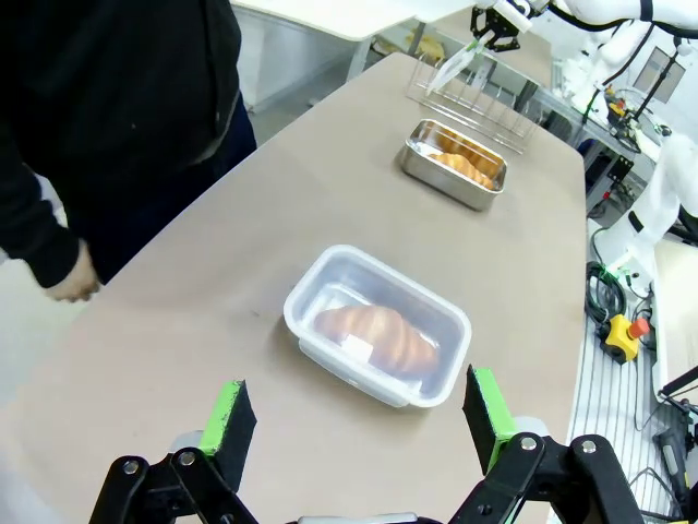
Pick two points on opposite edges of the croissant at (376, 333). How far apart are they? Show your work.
Actual size ≈ 13.4 cm
Edge pixels: (336, 309), (434, 368)
Apparent size = √((434 - 336)² + (368 - 309)²) = 114 px
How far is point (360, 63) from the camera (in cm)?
135.0
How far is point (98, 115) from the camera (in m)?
0.351
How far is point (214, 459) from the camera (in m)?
0.104
